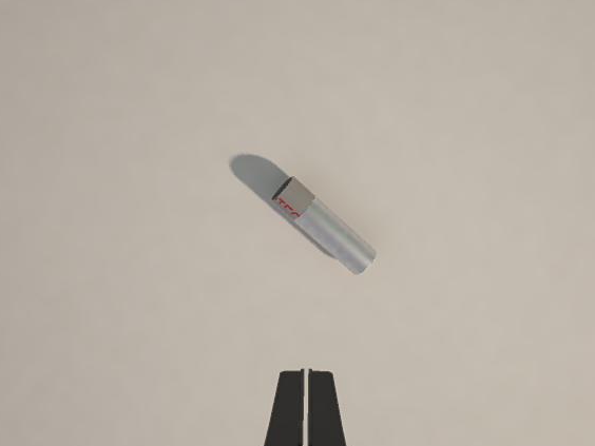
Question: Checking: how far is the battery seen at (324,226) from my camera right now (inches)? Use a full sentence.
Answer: In this image, the depth of the battery seen at (324,226) is roughly 7.4 in.

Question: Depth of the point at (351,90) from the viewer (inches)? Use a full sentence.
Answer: The camera is separated from the point at (351,90) by 7.4 in.

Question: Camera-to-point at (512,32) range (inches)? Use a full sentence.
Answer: Measured from the camera, the point at (512,32) is 7.1 in away.

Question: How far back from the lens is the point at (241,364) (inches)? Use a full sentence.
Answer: In this image, the depth of the point at (241,364) is roughly 8.7 in.

